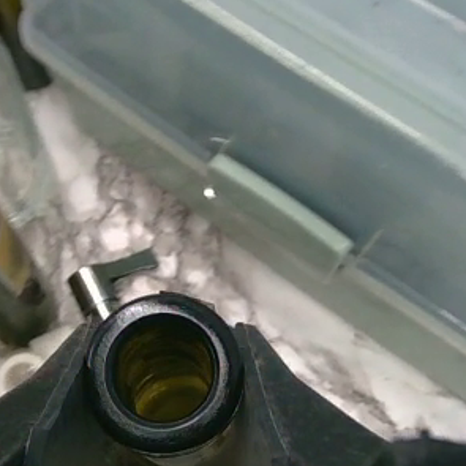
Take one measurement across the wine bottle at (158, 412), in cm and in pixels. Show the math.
Actual span ≈ 2.6 cm
Edges: (95, 412), (236, 412)
Span in the image = 236 − 95 = 141 px
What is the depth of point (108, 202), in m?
0.48
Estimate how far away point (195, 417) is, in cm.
11.2
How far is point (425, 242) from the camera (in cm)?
30.2
